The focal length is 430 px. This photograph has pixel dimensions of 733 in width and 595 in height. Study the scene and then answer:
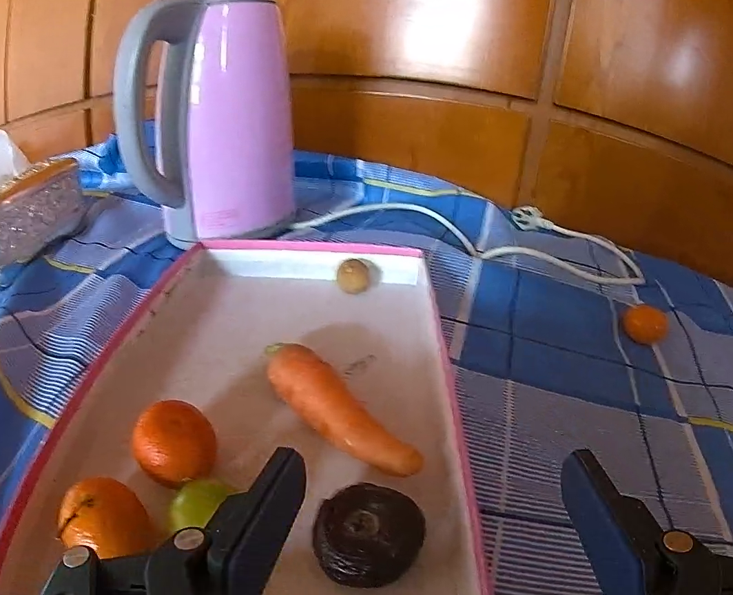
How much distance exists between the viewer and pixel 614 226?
1.605ft

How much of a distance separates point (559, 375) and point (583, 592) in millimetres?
159

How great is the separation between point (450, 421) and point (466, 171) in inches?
16.14

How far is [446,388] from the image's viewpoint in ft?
0.643

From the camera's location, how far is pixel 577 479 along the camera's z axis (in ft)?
0.296

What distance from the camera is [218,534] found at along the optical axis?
0.237ft

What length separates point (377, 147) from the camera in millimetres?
536

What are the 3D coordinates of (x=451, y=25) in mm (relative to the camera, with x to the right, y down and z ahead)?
(89, -336, 435)

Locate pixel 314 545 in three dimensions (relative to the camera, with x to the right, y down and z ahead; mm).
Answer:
(-22, 87, 133)

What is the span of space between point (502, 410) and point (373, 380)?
0.253 ft

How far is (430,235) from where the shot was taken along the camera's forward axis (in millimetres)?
431

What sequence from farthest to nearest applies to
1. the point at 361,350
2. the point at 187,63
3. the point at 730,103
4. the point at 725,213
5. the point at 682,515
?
the point at 725,213, the point at 730,103, the point at 187,63, the point at 361,350, the point at 682,515

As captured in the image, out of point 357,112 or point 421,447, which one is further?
point 357,112

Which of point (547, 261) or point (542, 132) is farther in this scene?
point (542, 132)

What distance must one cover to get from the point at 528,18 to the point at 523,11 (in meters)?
0.011

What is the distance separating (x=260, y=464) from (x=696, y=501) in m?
0.239

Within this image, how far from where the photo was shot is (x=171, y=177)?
13.58 inches

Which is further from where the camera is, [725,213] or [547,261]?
[725,213]

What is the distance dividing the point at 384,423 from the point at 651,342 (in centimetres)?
25.2

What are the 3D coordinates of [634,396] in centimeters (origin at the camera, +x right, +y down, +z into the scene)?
(18.5, 6.7, 24.7)

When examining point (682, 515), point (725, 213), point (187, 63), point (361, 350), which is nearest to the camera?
point (682, 515)

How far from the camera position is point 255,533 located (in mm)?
76

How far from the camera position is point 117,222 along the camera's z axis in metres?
0.459
